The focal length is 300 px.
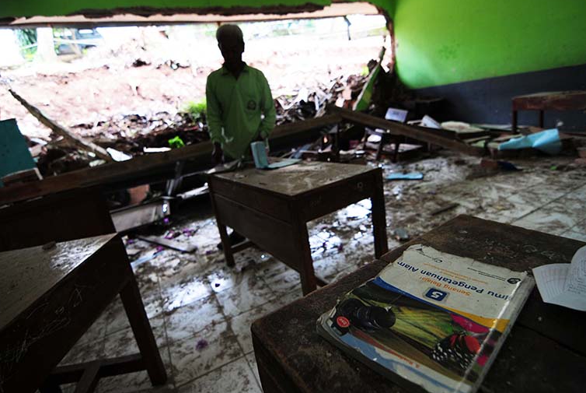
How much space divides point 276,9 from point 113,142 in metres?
4.12

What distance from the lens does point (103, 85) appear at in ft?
20.0

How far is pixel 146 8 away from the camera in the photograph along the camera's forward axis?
16.7 ft

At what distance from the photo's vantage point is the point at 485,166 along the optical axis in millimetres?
4512

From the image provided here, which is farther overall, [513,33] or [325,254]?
[513,33]

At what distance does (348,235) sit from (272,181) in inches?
54.5

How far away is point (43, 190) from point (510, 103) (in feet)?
24.4

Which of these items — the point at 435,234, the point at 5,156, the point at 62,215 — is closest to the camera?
the point at 435,234

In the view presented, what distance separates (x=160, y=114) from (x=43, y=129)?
1868 millimetres

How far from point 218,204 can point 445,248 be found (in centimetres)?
228

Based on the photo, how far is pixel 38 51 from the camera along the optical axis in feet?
19.6

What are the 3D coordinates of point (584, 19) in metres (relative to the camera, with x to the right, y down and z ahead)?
(4.34, -2.63, 4.41)

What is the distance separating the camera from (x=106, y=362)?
5.41ft

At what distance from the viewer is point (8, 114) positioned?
4814 millimetres

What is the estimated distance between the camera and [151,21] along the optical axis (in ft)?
17.4

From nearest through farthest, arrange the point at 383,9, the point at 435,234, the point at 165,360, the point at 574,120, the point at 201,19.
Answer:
the point at 435,234 < the point at 165,360 < the point at 574,120 < the point at 201,19 < the point at 383,9

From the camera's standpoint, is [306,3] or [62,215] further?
[306,3]

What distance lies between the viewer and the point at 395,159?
5.67 metres

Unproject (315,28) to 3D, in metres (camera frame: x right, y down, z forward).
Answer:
(0.62, -4.69, 8.38)

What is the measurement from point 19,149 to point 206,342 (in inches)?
111

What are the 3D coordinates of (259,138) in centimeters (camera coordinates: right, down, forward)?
(-35, -60, 311)

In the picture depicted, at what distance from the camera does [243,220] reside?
2.43 meters

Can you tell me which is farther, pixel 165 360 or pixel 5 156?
pixel 5 156
